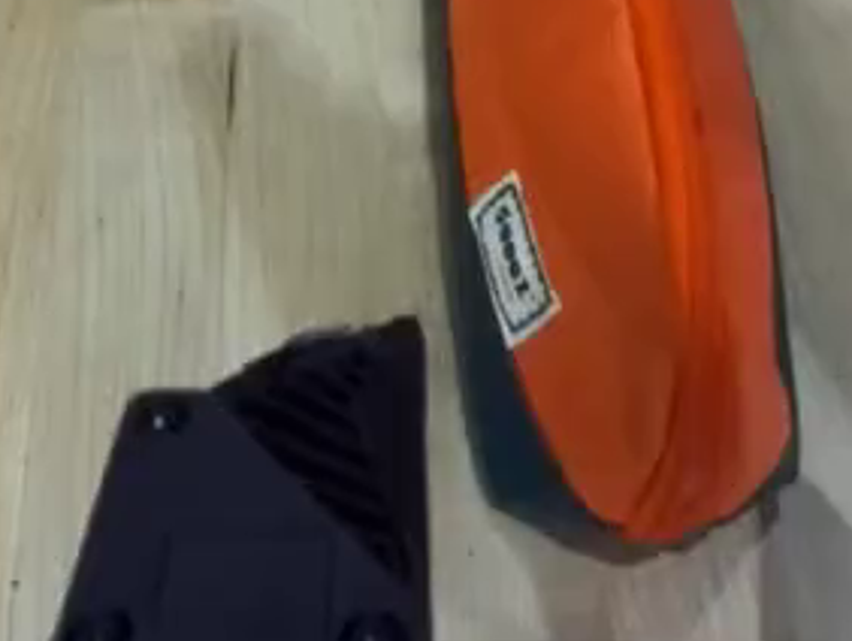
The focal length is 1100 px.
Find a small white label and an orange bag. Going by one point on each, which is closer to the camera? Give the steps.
Small white label: at (512, 255), depth ≈ 23.9 cm
Orange bag: at (617, 288), depth ≈ 21.2 cm
Compare the depths: 21.2 < 23.9
Closer: orange bag
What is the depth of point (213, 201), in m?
0.305
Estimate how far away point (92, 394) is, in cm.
27.4
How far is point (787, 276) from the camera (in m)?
0.308
